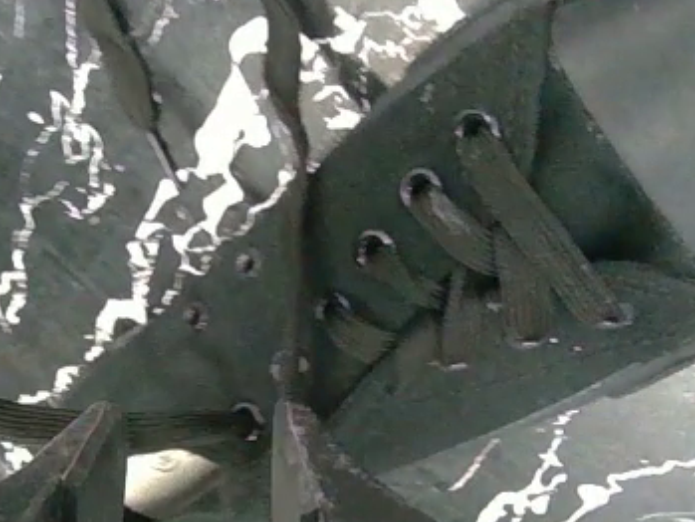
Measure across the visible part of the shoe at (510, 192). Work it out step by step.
True size ≈ 8.3 cm
Opposite edges: (412, 65), (655, 378)
Size in pixels = √((655 − 412)² + (378 − 65)²) = 396 px
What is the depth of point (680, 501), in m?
0.23
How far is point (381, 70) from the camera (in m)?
0.21
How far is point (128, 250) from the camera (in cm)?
26.8
